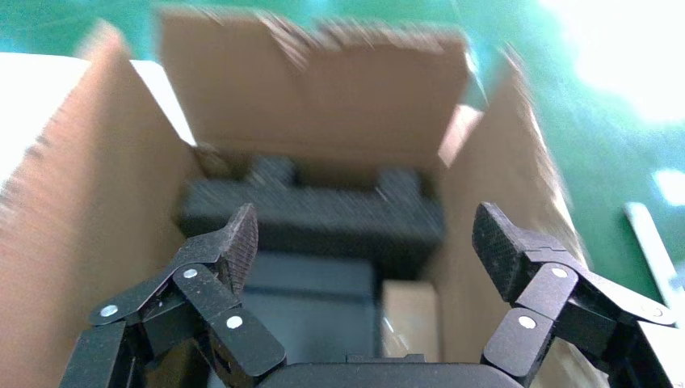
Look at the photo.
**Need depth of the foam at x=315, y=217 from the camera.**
Approximately 33.9 centimetres.

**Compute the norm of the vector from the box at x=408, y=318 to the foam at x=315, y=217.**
Approximately 13.6 centimetres.

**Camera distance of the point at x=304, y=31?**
Approximately 27.0 centimetres.

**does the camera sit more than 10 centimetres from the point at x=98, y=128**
Yes.

